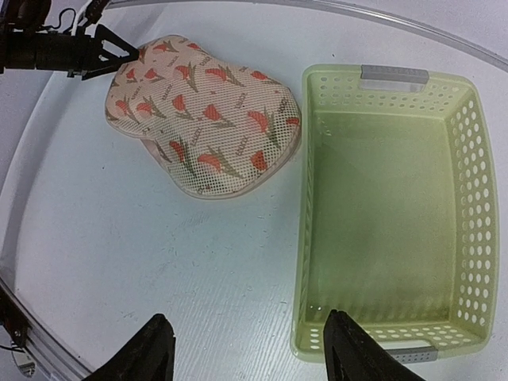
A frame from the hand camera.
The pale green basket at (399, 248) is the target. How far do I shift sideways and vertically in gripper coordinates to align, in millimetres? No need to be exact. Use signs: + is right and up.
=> (177, -96)
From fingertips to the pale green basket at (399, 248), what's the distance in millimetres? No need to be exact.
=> 258
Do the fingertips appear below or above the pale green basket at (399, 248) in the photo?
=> below
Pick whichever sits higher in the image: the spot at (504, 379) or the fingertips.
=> the fingertips
